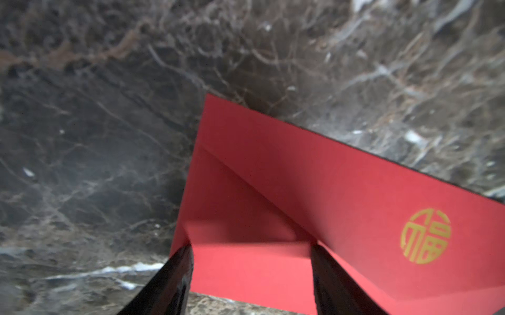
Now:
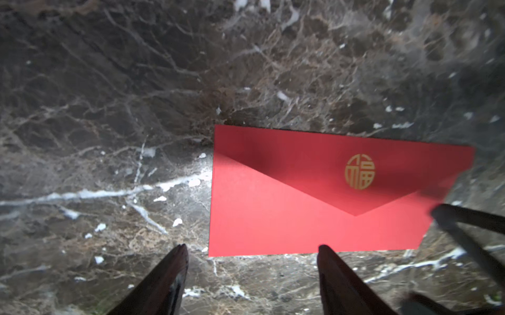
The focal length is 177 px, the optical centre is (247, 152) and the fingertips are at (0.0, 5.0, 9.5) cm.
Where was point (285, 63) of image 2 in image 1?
[428, 87]
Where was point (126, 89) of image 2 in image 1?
[182, 151]
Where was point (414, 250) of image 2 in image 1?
out of view
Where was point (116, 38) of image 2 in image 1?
[166, 85]
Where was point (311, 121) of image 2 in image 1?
[455, 168]
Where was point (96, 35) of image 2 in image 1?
[139, 84]
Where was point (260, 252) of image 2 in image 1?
out of view
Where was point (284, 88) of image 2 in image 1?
[420, 125]
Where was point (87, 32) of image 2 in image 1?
[128, 82]
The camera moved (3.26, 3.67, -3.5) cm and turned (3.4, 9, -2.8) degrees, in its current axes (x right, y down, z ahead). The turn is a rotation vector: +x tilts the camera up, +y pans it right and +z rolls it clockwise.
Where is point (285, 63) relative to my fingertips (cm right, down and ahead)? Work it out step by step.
Same point in image 1: (428, 87)
Lens distortion: small
With the camera's turn undone = (428, 87) rotated by (-3.4, -9, 2.8) degrees = (378, 113)
Shift in x = 378 - 285 = 93 px
Pixels from centre = 378 - 247 = 131 px
Depth = (focal length × move right - pixels from centre × move ahead) / shift = (177 × 3.26 - 131 × (-3.5)) / 93 = (577.02 - (-458.5)) / 93 = 1035.52 / 93 = 11.1 cm
Right of the camera ≈ 2.4 cm
Down from the camera ≈ -5.3 cm
From the fingertips = (right, down, depth) - fingertips = (2.4, -5.3, 11.1) - (0.0, 5.0, 9.5) = (2.4, -10.3, 1.6) cm
Would the fingertips close on that exact spot? no
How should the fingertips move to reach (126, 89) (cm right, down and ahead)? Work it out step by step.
Same point in image 1: (182, 151)
Lens distortion: small
With the camera's turn undone = (182, 151) rotated by (-3.4, -9, 2.8) degrees = (148, 158)
Shift in y = 158 - 89 = 69 px
Pixels from centre = 158 - 152 = 6 px
Depth = (focal length × move down - pixels from centre × move ahead) / shift = (177 × 3.67 - 6 × (-3.5)) / 69 = (649.59 - (-21)) / 69 = 670.59 / 69 = 9.7 cm
Right of the camera ≈ -6.7 cm
Down from the camera ≈ -3.3 cm
From the fingertips = (right, down, depth) - fingertips = (-6.7, -3.3, 9.7) - (0.0, 5.0, 9.5) = (-6.7, -8.3, 0.2) cm
Would the fingertips close on that exact spot? no
